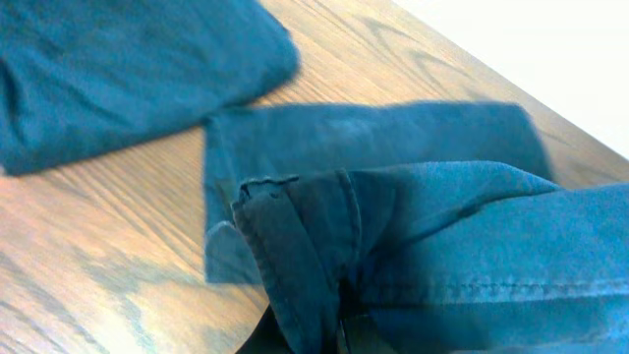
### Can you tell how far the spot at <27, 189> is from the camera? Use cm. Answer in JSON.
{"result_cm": 25.5}

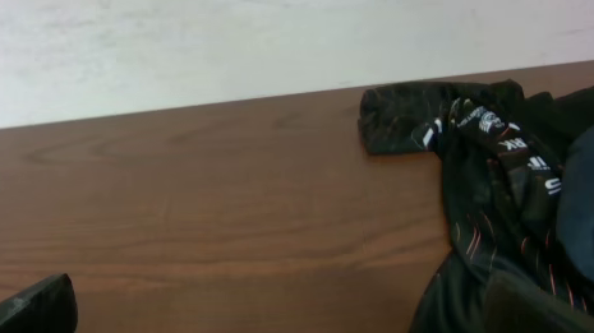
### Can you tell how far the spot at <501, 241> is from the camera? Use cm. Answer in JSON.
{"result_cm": 30.3}

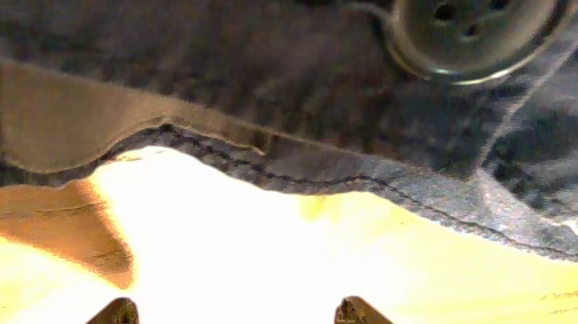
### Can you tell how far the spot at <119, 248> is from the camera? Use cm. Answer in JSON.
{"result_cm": 8.8}

